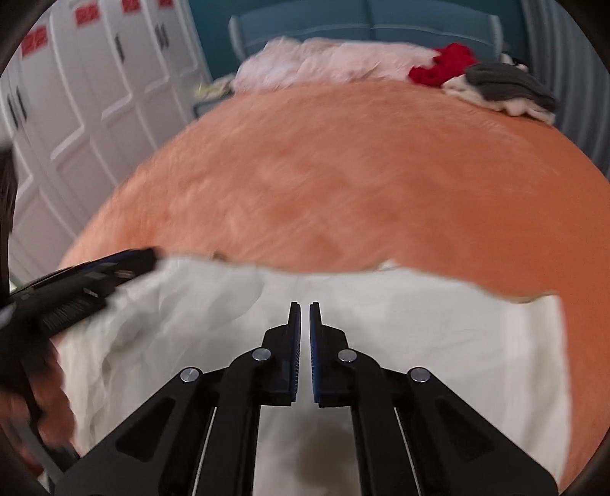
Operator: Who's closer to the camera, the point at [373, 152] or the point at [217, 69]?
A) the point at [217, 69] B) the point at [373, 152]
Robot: B
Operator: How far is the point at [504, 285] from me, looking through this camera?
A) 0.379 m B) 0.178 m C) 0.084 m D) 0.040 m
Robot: B
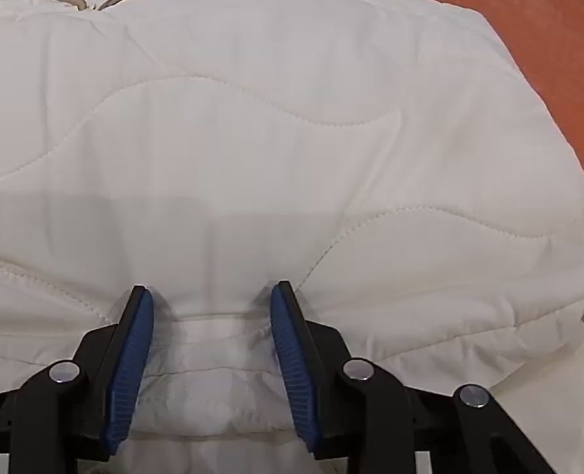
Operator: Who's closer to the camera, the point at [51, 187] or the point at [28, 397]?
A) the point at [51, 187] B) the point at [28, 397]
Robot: B
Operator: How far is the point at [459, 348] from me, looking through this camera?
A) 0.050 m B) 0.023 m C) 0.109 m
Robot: C
